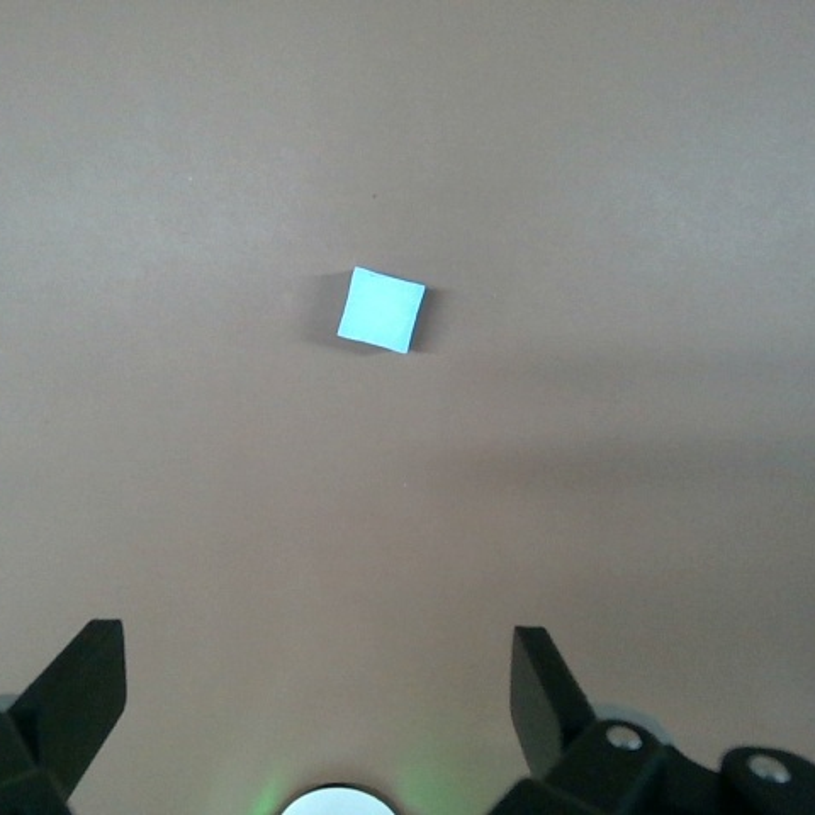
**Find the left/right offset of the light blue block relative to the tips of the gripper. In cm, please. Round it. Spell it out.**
right by three centimetres

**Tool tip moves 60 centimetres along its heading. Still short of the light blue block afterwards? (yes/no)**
no

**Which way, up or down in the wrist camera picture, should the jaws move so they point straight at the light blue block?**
up

